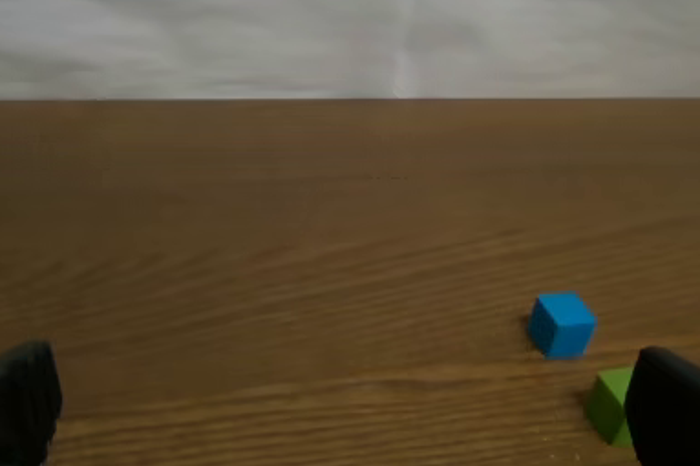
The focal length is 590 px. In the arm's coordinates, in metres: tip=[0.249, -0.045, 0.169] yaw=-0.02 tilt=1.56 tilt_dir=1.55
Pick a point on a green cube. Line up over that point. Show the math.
Green cube: pixel (609, 401)
Where the gripper would land: below the picture
Offset right in the picture ≈ 0.152 m
Offset up in the picture ≈ 0.157 m
Picture right, in the arm's axes = (cos(yaw), sin(yaw)) = (cos(-0.02), sin(-0.02)) = (1.000, -0.020)
Picture up, in the arm's axes = (-sin(yaw), cos(yaw)) = (0.020, 1.000)
Move = offset right * picture right + offset up * picture up = 0.152 * (1.000, -0.020) + 0.157 * (0.020, 1.000) = (0.155, 0.154) m
New position = tip + move = (0.249, -0.045) + (0.155, 0.154) = (0.404, 0.109) m
Distance to move = sqrt(0.155^2 + 0.154^2) = 0.218 m
Lined up before moving (within 0.02 m)? 0.218 >= 0.02, so no
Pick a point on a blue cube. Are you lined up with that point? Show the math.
Blue cube: pixel (562, 326)
Where the gripper would land: below the picture
Offset right in the picture ≈ 0.137 m
Offset up in the picture ≈ 0.204 m
Picture right, in the arm's axes = (cos(yaw), sin(yaw)) = (cos(-0.02), sin(-0.02)) = (1.000, -0.020)
Picture up, in the arm's axes = (-sin(yaw), cos(yaw)) = (0.020, 1.000)
Move = offset right * picture right + offset up * picture up = 0.137 * (1.000, -0.020) + 0.204 * (0.020, 1.000) = (0.141, 0.201) m
New position = tip + move = (0.249, -0.045) + (0.141, 0.201) = (0.390, 0.156) m
Distance to move = sqrt(0.141^2 + 0.201^2) = 0.246 m
Lined up (within 0.02 m)? 0.246 >= 0.02, so no
